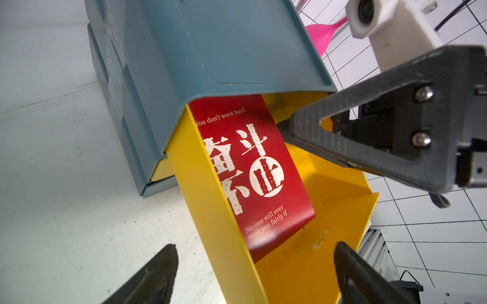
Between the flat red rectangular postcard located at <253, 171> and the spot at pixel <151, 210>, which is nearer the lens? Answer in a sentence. The flat red rectangular postcard located at <253, 171> is the nearer one.
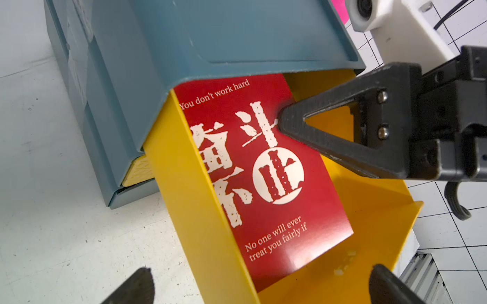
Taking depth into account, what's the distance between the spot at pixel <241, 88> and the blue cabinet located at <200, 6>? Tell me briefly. Around 0.056m, point to point.
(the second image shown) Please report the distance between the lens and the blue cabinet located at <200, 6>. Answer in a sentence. The camera is 0.110m from the blue cabinet located at <200, 6>.
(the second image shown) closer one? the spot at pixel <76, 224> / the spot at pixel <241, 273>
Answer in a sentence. The spot at pixel <241, 273> is closer.
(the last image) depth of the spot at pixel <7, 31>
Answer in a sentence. The spot at pixel <7, 31> sits about 0.257m away.
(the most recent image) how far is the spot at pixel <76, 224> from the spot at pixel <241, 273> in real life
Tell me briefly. Roughly 0.215m.
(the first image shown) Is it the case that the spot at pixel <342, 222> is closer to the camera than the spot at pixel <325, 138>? nope
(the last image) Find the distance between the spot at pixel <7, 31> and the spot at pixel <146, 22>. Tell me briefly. Approximately 0.274m.
